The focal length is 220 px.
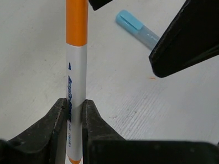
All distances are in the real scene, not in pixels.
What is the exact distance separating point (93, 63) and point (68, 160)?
0.148 meters

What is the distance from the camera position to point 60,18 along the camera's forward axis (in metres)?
0.348

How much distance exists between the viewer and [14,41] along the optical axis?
0.320 meters

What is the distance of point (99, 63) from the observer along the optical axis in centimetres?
34.5

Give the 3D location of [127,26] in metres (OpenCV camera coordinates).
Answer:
(0.028, -0.091, 0.363)

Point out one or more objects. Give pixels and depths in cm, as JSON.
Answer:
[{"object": "orange cap", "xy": [77, 17], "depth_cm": 11.6}]

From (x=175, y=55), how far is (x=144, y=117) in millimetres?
252

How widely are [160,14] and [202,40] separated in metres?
0.321

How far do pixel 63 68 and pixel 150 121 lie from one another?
15.6cm

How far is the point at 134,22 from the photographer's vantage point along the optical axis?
0.361 m

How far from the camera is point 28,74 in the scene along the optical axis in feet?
1.024

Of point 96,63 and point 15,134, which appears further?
point 96,63

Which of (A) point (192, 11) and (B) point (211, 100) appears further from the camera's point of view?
(B) point (211, 100)

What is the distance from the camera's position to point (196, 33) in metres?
0.093

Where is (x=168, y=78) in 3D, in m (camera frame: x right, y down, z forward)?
(0.096, -0.005, 0.367)

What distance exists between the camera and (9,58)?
1.020 ft

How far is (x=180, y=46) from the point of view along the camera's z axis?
0.309 feet

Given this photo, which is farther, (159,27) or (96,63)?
(159,27)
